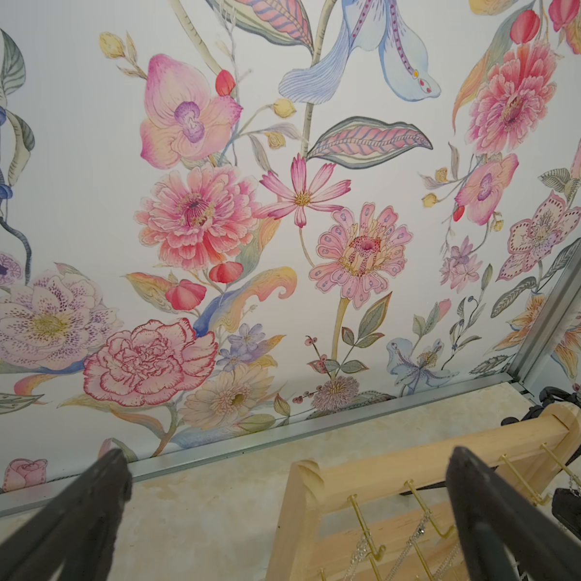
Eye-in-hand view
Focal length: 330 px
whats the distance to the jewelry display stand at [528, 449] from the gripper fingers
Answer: 8.9 inches
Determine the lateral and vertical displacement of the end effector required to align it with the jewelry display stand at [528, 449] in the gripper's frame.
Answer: 6.7 inches to the right / 4.5 inches down
